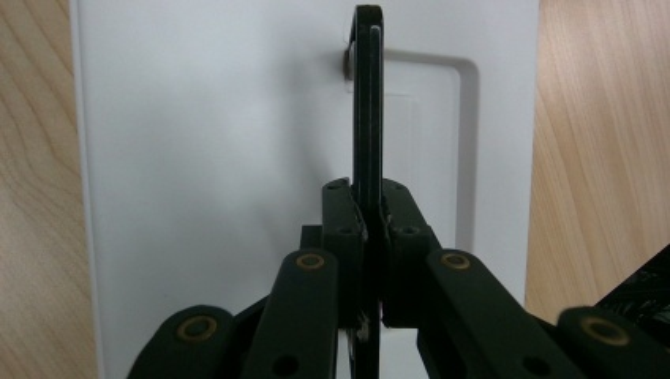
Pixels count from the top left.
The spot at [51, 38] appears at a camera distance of 0.118 m.
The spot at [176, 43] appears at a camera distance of 0.112 m.
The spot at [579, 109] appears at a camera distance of 0.199 m.
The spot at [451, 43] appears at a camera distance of 0.137 m.
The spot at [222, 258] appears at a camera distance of 0.134 m.
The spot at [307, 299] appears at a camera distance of 0.062 m.
